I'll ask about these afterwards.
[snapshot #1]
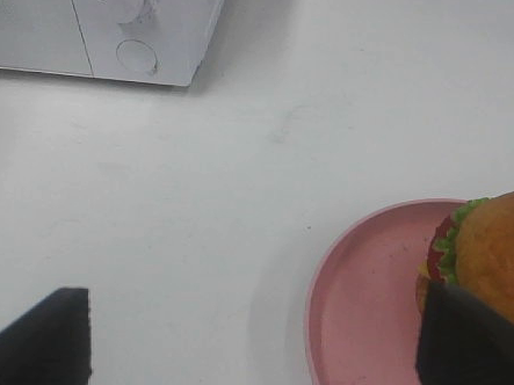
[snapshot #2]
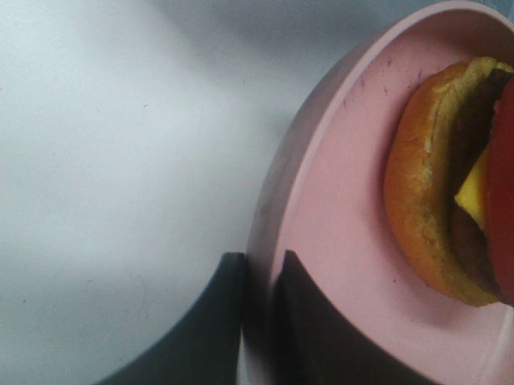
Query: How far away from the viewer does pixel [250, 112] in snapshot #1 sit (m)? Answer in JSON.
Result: {"answer_m": 0.530}
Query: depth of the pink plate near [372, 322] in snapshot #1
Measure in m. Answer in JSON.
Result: {"answer_m": 0.386}
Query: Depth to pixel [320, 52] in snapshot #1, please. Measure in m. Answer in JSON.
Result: {"answer_m": 0.587}
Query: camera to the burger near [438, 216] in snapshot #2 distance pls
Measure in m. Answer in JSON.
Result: {"answer_m": 0.149}
